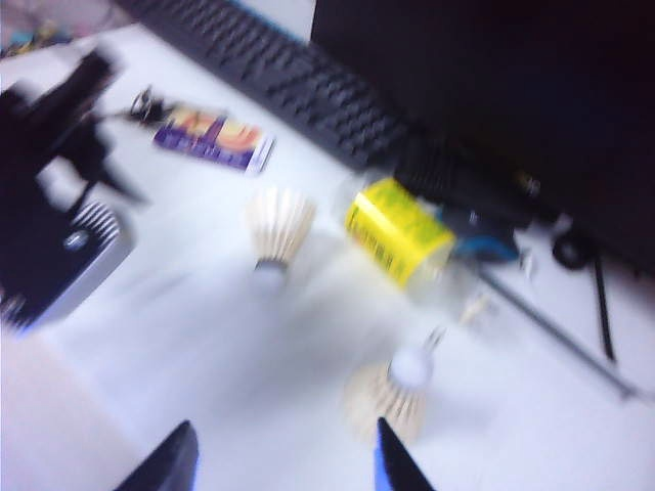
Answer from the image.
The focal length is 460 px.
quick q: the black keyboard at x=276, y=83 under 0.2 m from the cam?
No
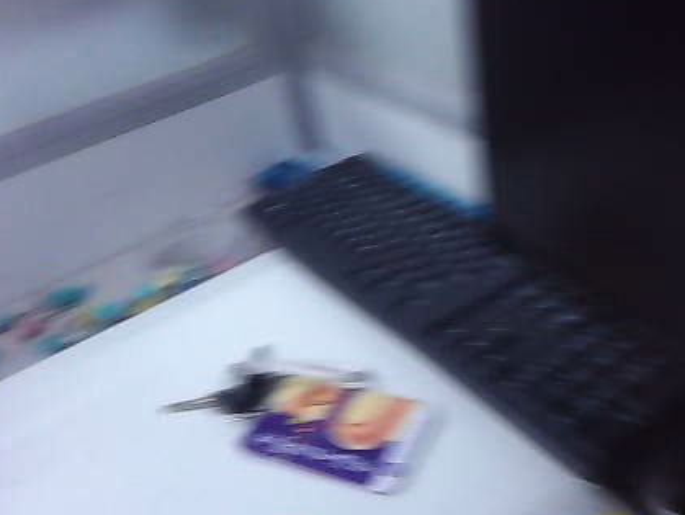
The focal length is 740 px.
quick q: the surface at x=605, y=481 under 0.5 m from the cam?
Yes
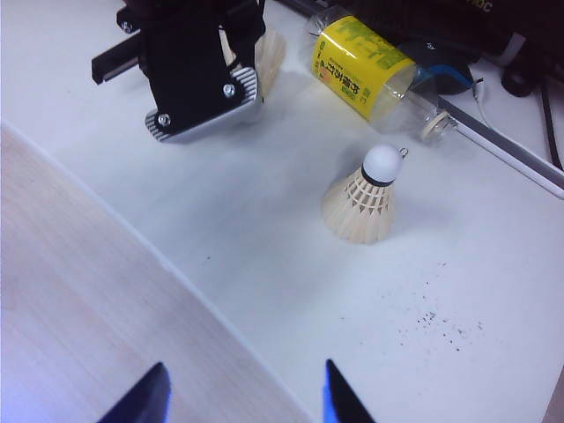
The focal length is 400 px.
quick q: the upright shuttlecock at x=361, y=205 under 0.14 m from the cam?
No
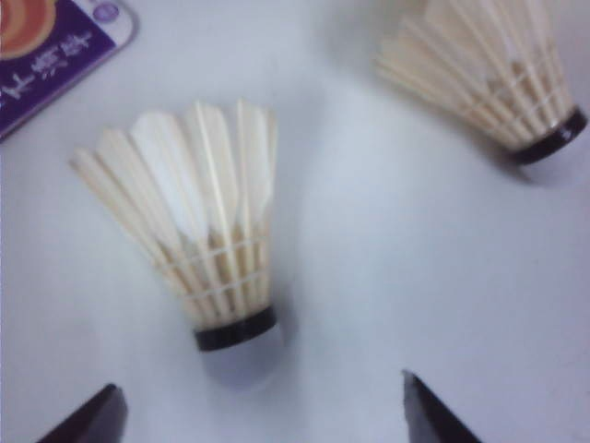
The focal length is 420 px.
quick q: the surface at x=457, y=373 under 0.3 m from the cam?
Yes
